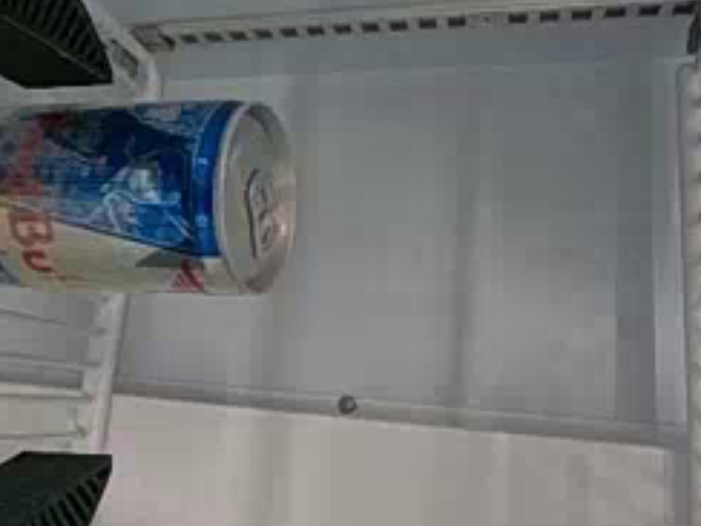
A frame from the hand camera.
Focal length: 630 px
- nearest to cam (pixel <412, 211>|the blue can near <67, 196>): blue can near <67, 196>
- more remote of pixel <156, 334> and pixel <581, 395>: pixel <156, 334>
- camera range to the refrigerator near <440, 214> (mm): 325
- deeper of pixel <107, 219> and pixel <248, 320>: pixel <248, 320>
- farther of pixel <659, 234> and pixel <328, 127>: pixel <328, 127>
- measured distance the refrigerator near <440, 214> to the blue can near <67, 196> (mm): 208
